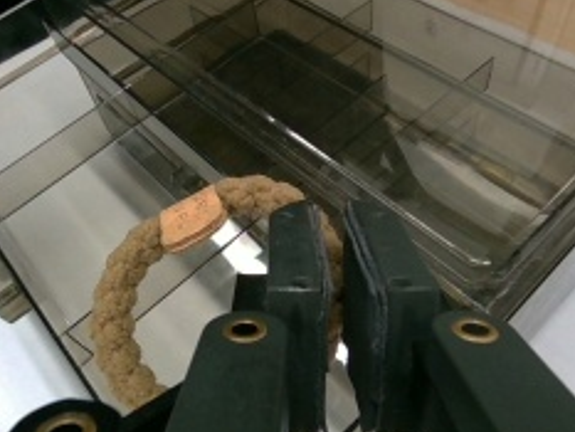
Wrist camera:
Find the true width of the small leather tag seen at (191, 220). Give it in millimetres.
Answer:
13 millimetres
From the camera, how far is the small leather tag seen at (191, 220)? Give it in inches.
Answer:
4.0 inches
